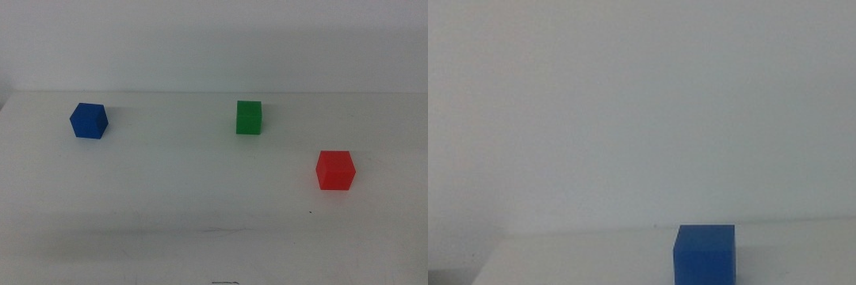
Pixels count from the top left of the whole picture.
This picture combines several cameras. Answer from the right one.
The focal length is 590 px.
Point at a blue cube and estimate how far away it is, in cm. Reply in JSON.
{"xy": [705, 263], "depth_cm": 50.2}
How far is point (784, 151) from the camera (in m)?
0.647
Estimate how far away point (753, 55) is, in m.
0.610
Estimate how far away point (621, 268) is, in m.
0.587
